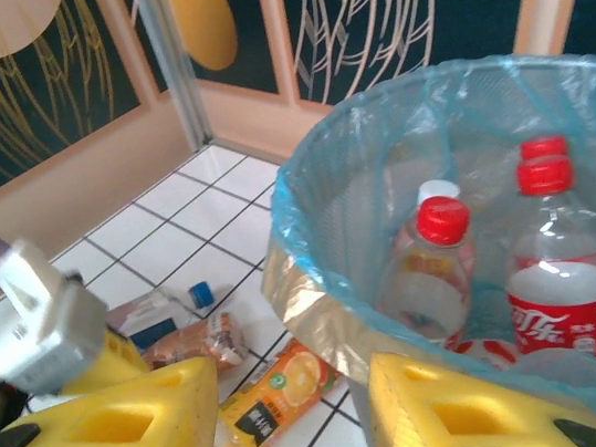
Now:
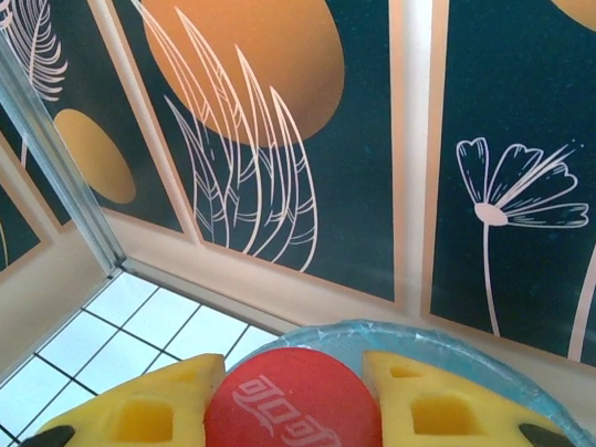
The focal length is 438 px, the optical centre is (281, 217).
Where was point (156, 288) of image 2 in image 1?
[244, 157]
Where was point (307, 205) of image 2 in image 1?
[422, 29]
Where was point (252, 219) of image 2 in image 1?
[357, 61]
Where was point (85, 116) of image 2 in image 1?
out of view
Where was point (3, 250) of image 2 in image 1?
[110, 104]
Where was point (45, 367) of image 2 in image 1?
[142, 212]
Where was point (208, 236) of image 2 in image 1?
[305, 92]
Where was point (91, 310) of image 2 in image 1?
[182, 172]
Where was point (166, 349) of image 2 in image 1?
[255, 201]
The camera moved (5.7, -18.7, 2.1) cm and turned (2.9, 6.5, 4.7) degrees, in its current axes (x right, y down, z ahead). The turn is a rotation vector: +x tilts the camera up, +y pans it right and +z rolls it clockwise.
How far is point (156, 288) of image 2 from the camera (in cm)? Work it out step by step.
In image 1: (244, 157)
Lens distortion: small
With the camera's turn undone = (244, 157) rotated by (-2.9, -6.5, -4.7) degrees = (190, 184)
Disparity in y = 184 - 288 = -104 px
Pixels from centre = 184 - 217 = -33 px
Depth = (focal length × move down - pixels from centre × move ahead) / disparity = (438 × (-18.7) - (-33) × 2.1) / (-104) = (-8190.6 - (-69.3)) / (-104) = -8121.3 / (-104) = 78.1 cm
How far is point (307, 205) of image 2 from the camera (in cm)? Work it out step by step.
In image 1: (422, 29)
Lens distortion: small
With the camera's turn undone = (422, 29) rotated by (-2.9, -6.5, -4.7) degrees = (353, 51)
Disparity in y = 51 - 205 = -154 px
Pixels from centre = 51 - 217 = -166 px
Depth = (focal length × move down - pixels from centre × move ahead) / disparity = (438 × (-18.7) - (-166) × 2.1) / (-154) = (-8190.6 - (-348.6)) / (-154) = -7842 / (-154) = 50.9 cm
